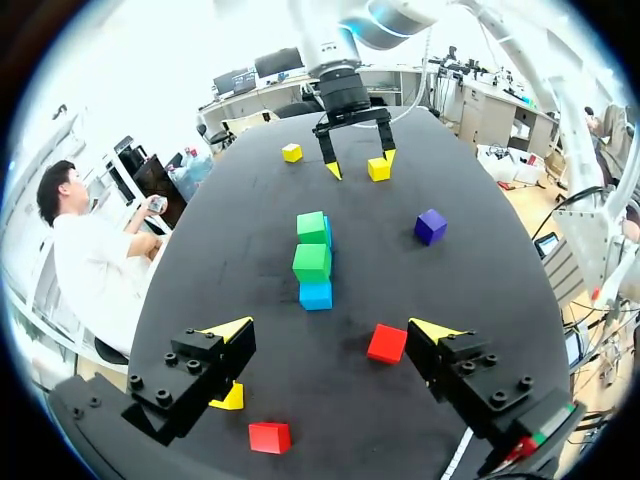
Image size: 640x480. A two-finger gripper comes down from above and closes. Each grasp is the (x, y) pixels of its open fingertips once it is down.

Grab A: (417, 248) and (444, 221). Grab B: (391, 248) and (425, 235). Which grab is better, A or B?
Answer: A

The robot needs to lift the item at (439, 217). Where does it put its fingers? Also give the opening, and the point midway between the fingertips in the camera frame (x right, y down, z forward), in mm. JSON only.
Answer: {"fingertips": [[411, 245], [451, 225]], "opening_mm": 75, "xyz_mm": [138, -13, 260]}

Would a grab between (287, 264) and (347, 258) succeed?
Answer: Yes

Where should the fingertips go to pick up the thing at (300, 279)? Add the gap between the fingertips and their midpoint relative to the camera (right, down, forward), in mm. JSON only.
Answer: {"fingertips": [[291, 280], [340, 278]], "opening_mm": 53, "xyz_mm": [-15, 38, 222]}

